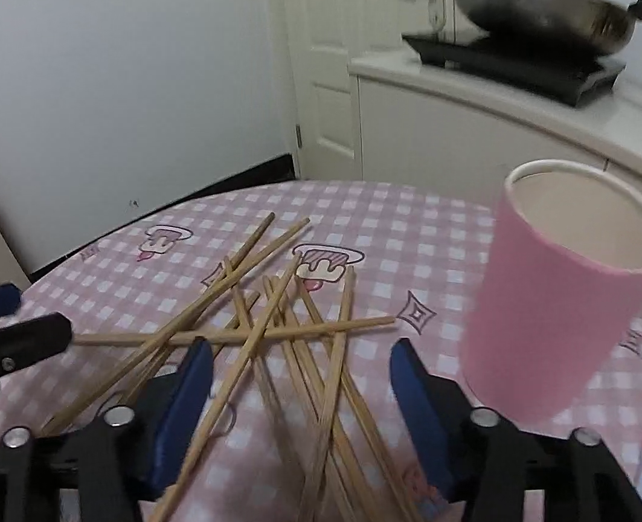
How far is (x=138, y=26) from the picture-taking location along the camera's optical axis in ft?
3.517

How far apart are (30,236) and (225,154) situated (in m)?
0.943

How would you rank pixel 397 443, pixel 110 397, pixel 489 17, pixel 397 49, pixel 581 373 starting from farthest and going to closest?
pixel 397 49
pixel 489 17
pixel 110 397
pixel 397 443
pixel 581 373

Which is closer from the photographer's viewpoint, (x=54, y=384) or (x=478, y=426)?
(x=478, y=426)

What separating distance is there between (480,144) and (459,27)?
60.2cm

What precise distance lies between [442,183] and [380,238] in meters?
0.244

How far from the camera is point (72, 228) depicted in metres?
1.312

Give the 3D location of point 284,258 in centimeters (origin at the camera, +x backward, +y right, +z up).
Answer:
(-27.8, -2.7, 0.2)

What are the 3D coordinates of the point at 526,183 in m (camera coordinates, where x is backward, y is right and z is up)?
(-0.148, 0.094, 0.034)

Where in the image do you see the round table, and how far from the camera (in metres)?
(422, 244), 0.275 metres

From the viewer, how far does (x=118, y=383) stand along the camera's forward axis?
198 mm

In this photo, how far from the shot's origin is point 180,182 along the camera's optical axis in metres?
1.528

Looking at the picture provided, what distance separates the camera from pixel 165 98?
129.6cm

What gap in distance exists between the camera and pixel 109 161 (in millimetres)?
1287

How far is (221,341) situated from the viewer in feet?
0.711

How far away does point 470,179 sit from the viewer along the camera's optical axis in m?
0.436

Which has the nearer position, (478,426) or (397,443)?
(478,426)

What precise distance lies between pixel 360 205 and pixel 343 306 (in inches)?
4.75

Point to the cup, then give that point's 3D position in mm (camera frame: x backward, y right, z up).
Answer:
[554,329], at (-120, 89, -26)
